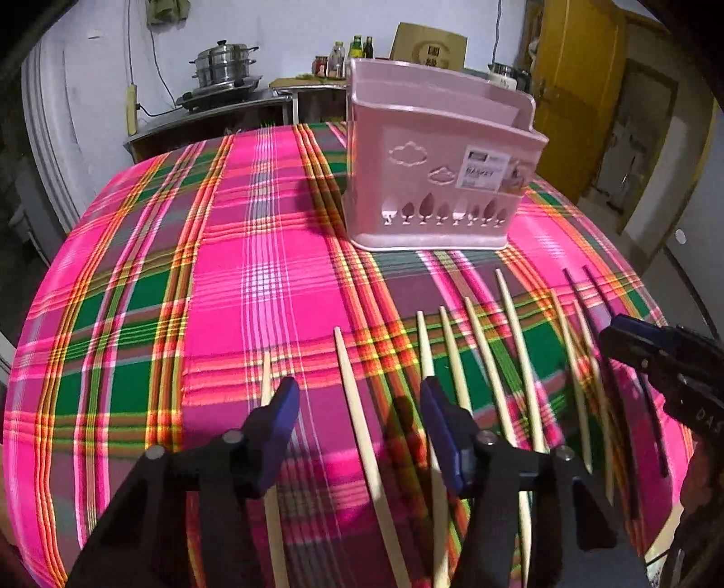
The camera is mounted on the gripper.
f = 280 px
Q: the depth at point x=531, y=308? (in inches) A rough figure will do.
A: 7 inches
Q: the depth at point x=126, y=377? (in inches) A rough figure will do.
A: 5 inches
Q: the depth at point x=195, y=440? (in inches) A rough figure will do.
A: 5 inches
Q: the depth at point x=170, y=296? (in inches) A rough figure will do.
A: 7 inches
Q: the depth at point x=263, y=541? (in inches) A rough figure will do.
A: 3 inches
